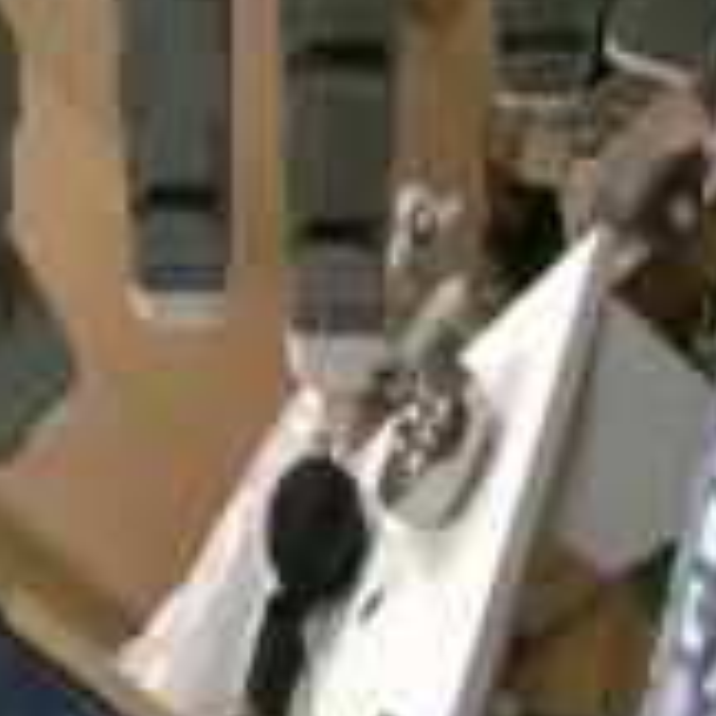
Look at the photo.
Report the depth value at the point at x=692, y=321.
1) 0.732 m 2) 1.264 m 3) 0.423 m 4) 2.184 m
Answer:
4)
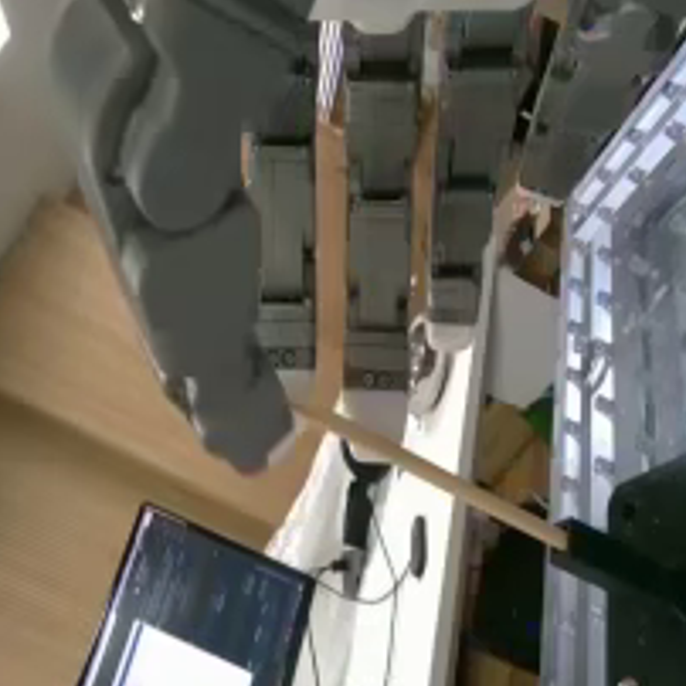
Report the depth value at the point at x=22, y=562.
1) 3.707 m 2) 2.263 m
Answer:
2)
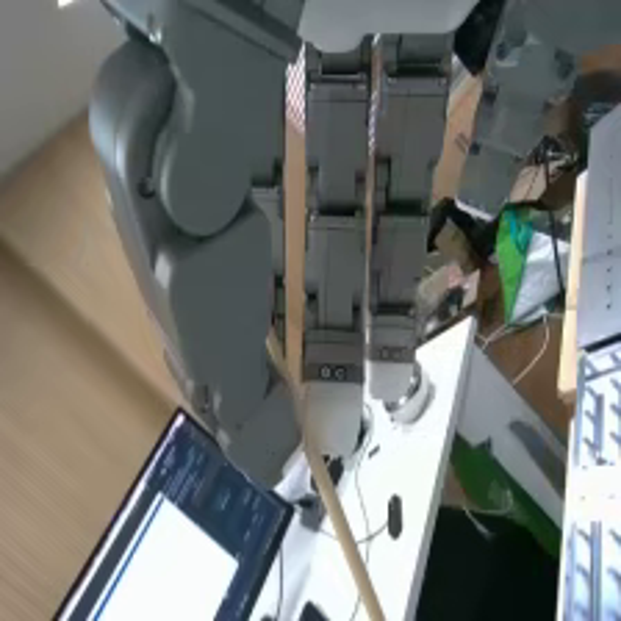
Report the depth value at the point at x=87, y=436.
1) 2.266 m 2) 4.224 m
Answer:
1)
